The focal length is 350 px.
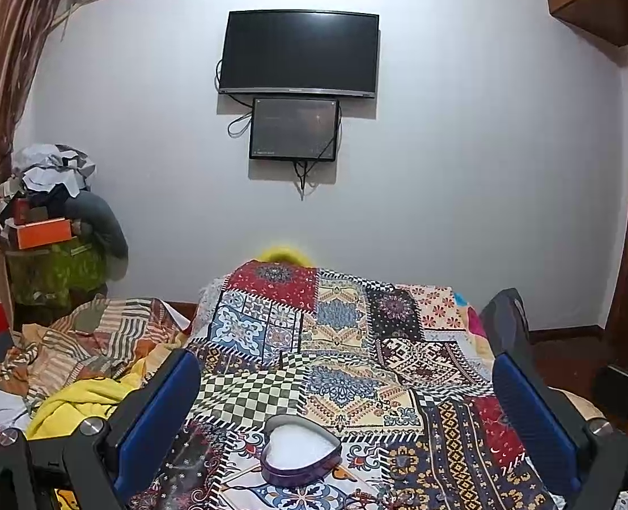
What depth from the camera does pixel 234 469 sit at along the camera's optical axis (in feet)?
1.17

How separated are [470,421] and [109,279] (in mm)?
1923

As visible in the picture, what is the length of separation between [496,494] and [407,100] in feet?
5.28

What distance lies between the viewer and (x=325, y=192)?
163.0 centimetres

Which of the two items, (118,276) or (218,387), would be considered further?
(118,276)

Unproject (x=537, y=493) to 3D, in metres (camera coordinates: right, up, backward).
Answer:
(0.247, -0.278, -0.266)

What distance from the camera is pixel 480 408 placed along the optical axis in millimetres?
453

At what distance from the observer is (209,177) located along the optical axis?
1.62 meters

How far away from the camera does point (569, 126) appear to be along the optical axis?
1496 millimetres

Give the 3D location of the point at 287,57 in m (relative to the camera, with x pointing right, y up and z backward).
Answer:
(-0.141, 0.902, -1.414)

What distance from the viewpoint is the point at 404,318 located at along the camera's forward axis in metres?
0.89

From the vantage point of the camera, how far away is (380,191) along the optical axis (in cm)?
162.2

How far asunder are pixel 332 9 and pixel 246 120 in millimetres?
711

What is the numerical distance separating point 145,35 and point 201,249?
1223mm

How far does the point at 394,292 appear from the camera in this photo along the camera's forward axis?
40.31 inches

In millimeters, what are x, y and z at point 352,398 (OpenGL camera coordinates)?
(54, -211, -481)

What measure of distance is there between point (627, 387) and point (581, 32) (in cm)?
245.2

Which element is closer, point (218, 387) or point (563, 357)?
point (218, 387)

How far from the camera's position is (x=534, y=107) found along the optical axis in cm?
148.5

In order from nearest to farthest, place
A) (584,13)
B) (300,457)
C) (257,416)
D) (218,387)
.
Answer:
(300,457) → (257,416) → (218,387) → (584,13)

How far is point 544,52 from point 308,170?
152.8 cm

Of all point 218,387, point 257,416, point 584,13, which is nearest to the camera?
point 257,416

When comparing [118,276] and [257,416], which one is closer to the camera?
[257,416]
